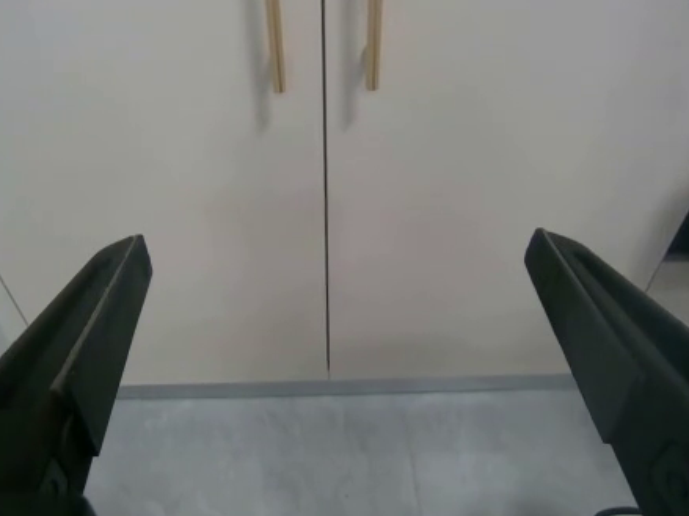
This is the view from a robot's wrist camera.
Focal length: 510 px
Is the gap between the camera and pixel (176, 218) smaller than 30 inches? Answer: Yep.
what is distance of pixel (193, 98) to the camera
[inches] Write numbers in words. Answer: Seventeen inches.
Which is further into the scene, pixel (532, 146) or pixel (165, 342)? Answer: Pixel (165, 342).
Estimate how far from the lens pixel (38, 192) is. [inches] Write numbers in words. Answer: Eighteen inches.
